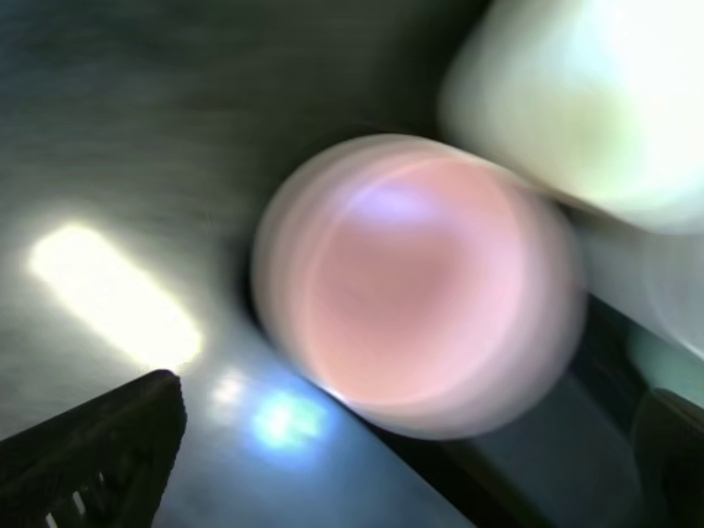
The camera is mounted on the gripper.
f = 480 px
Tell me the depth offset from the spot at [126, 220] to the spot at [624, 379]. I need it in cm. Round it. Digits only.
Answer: 4
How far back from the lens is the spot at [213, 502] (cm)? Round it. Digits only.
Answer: 22
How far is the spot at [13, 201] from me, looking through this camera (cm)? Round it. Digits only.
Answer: 20
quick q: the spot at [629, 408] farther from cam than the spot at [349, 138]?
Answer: yes
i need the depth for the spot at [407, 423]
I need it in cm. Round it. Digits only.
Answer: 23
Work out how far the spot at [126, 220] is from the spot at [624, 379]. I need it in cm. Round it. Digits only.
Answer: 26
